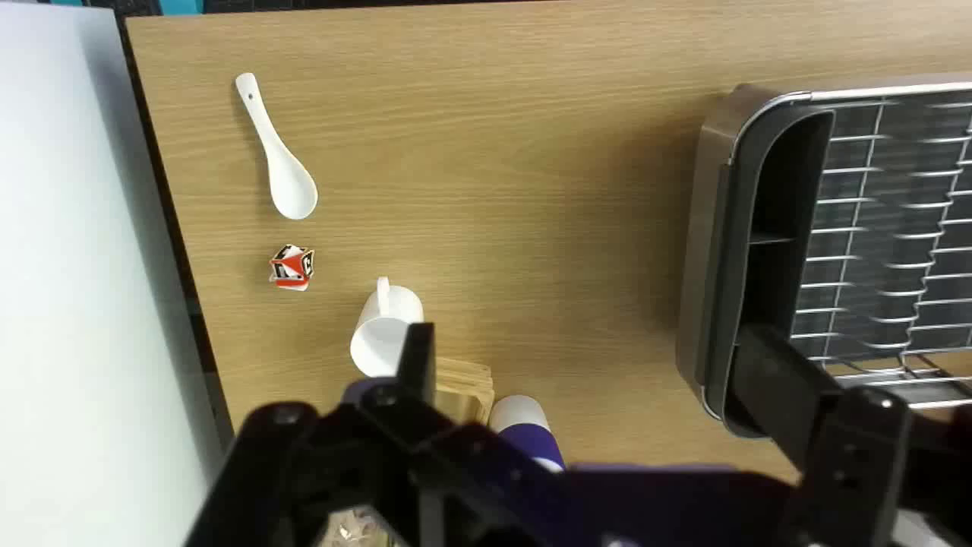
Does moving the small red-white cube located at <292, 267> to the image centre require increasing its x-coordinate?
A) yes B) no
A
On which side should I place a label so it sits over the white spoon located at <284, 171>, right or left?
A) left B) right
A
